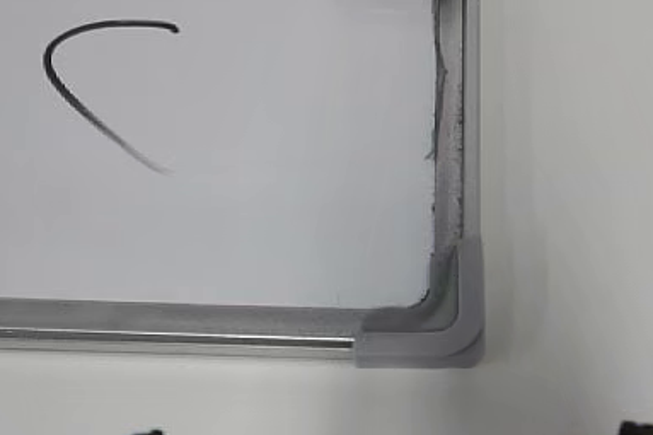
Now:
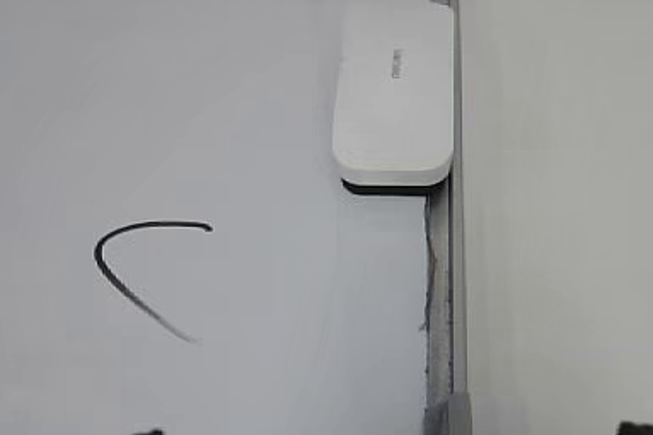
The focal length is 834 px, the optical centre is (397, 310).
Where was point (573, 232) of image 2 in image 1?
[609, 32]
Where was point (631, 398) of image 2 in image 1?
out of view
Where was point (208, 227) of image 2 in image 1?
[175, 28]
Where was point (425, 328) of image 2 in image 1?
[432, 156]
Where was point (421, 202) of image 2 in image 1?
out of view
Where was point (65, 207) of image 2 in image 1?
[3, 2]
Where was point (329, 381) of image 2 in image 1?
[323, 220]
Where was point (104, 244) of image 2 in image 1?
[54, 51]
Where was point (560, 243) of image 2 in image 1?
[592, 46]
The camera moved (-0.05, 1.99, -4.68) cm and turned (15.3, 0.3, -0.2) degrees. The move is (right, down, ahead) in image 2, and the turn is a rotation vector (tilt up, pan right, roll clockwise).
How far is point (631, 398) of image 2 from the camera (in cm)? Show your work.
Same point in image 1: out of view, so can't triangulate
Estimated depth: about 36.6 cm
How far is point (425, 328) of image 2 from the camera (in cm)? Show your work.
Same point in image 1: (432, 156)
Lens distortion: small
Without the rotation = (432, 156) rotated by (-15.3, -0.3, 0.2) degrees = (427, 381)
Disparity in y = 381 - 328 = 53 px
Pixels from centre = 381 - 310 = 71 px
Depth = (focal length * move down - pixels from centre * move ahead) / disparity = (834 * 1.99 - 71 * (-4.68)) / 53 = (1659.66 - (-332.28)) / 53 = 1991.94 / 53 = 37.6 cm
